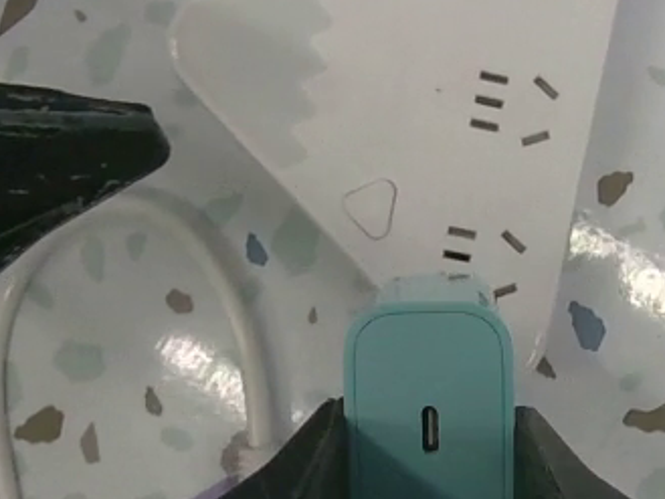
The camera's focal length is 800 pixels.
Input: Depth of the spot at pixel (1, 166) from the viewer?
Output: 14.0 centimetres.
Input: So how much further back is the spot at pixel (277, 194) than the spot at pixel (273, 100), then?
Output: 4.8 centimetres.
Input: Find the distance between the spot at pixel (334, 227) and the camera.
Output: 21.6 centimetres.
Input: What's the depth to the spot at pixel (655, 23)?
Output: 23.3 centimetres.
